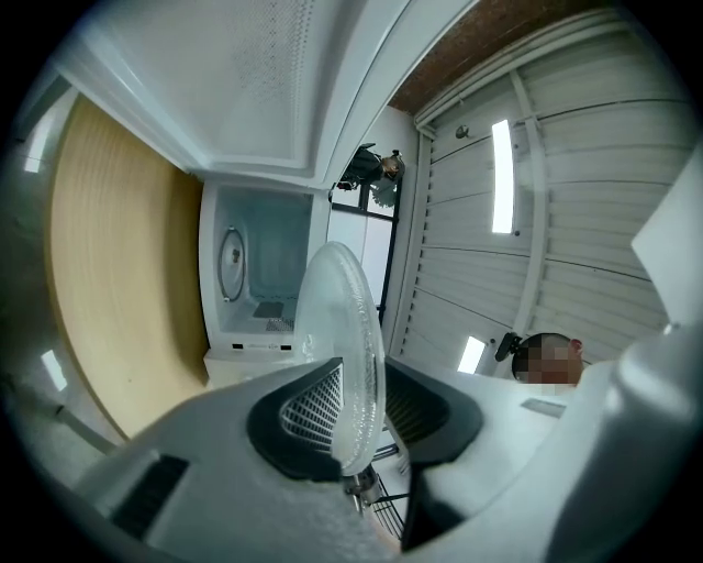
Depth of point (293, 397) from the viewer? Looks like 6.1 cm.
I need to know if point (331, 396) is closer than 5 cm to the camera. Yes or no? No
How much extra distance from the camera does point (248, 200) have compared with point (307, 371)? Depth difference is 28.1 cm.
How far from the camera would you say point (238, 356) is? Point (238, 356) sits about 27.7 cm away.
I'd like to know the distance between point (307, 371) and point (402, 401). roughly 5.7 cm
